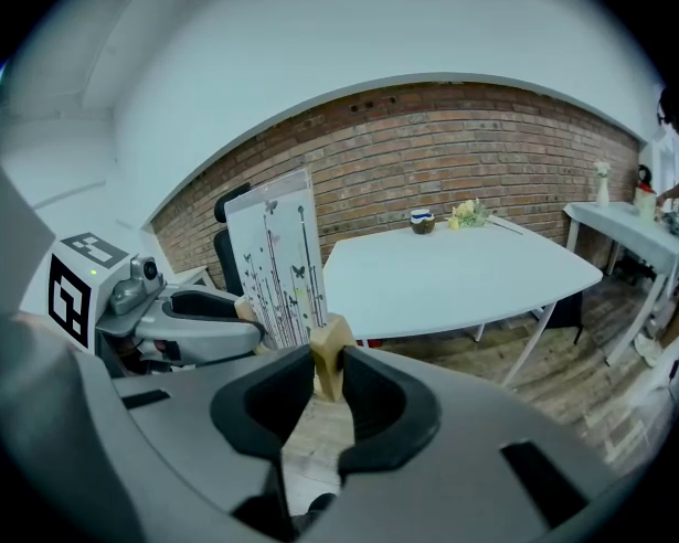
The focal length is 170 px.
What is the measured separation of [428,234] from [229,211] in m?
0.671

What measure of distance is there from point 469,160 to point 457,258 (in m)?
0.651

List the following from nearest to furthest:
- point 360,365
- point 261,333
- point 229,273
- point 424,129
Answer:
point 360,365
point 261,333
point 424,129
point 229,273

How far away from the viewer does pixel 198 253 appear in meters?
1.241

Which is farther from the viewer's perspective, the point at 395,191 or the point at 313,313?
the point at 395,191

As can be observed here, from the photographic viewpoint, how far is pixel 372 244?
676 mm

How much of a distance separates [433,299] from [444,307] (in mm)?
31

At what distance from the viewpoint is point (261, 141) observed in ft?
2.457

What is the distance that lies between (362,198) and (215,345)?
34.52 inches

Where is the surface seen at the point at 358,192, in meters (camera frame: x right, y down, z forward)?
(0.100, -0.410, 0.817)

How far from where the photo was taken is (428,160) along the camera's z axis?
0.676m

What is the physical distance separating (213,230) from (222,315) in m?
1.327

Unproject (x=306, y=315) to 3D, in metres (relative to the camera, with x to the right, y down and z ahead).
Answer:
(-0.021, 0.028, 0.103)

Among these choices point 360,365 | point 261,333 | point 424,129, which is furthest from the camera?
point 424,129

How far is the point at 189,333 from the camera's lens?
87 mm

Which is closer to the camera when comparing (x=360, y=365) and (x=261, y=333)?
(x=360, y=365)

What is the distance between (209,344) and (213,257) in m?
1.511

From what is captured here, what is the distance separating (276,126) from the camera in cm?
69.8

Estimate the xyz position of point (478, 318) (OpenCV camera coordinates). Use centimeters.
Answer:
(24.1, 8.2, 23.9)

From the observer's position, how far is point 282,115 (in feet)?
1.913

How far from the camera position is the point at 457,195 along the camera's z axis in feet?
2.370

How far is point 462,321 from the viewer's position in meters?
0.247

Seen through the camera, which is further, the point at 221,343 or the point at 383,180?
the point at 383,180
